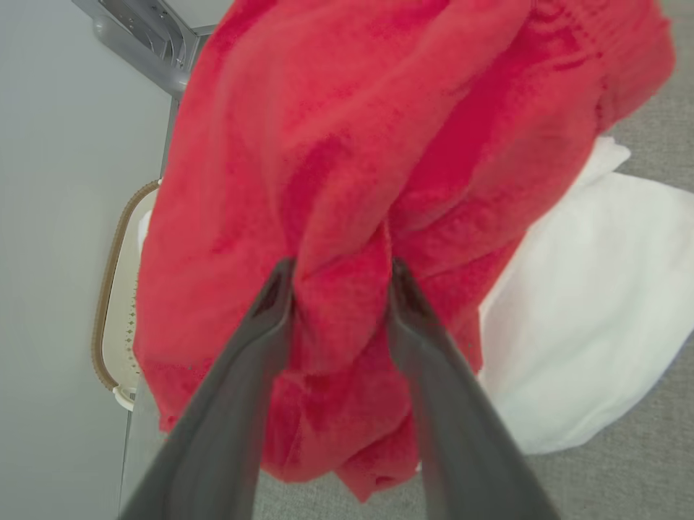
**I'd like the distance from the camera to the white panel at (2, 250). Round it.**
37 cm

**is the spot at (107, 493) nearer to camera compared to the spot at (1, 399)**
no

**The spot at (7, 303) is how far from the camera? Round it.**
38 cm

